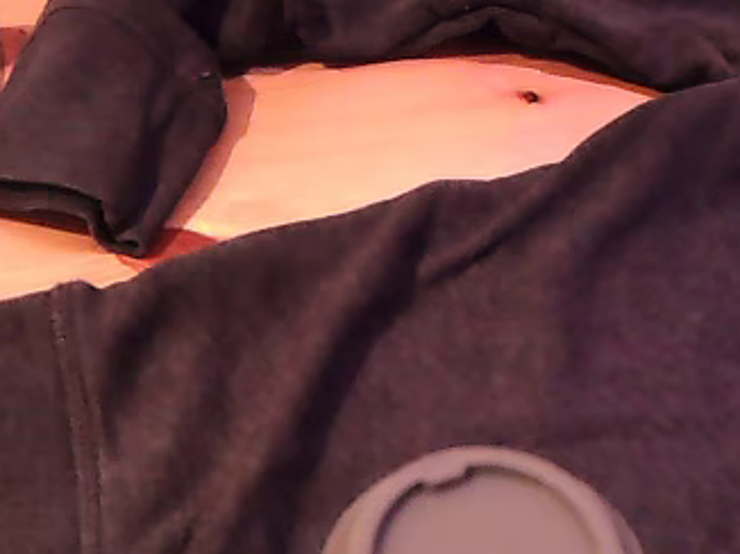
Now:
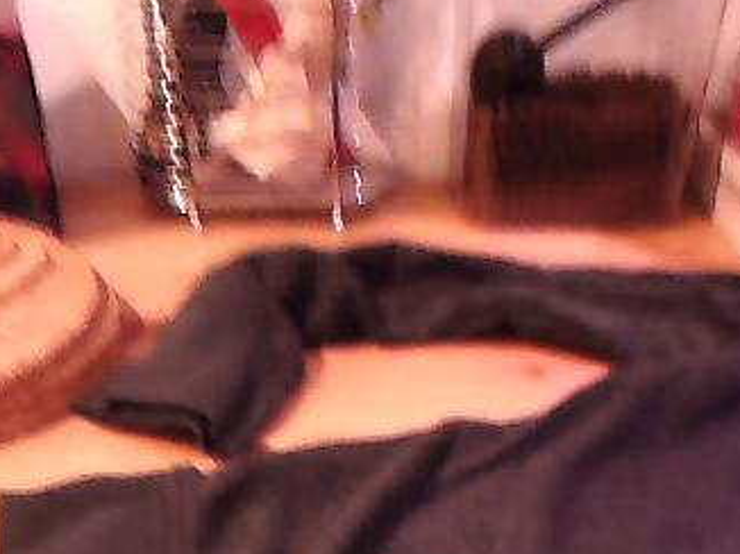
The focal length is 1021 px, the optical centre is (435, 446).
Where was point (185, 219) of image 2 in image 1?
out of view
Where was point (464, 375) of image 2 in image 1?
[437, 107]
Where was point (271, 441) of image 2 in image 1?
[193, 226]
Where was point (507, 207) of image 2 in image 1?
out of view
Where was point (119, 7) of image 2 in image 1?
out of view
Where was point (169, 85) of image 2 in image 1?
out of view
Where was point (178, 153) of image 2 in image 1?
out of view
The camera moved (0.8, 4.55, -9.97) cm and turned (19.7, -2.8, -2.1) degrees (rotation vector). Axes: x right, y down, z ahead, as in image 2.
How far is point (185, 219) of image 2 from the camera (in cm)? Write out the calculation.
Match in image 1: out of view, so can't triangulate
Depth: about 64.8 cm
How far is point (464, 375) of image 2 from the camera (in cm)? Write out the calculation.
Match in image 1: (437, 107)
Lens distortion: small
With the camera's turn undone = (437, 107) rotated by (-19.7, 2.8, 2.1) degrees = (492, 471)
Disparity in y = 471 - 375 = 96 px
Pixels from centre = 471 - 446 = 25 px
Depth = (focal length * move down - pixels from centre * move ahead) / disparity = (1021 * 4.55 - 25 * (-9.97)) / 96 = (4645.55 - (-249.25)) / 96 = 4894.8 / 96 = 51.0 cm
